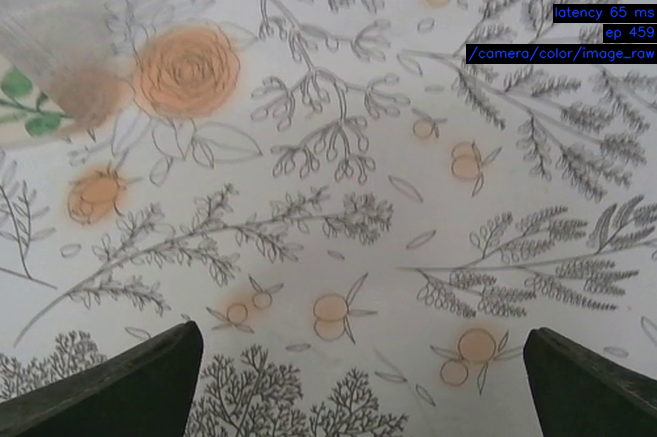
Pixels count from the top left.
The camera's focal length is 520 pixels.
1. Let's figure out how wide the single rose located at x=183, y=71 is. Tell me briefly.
39 mm, roughly.
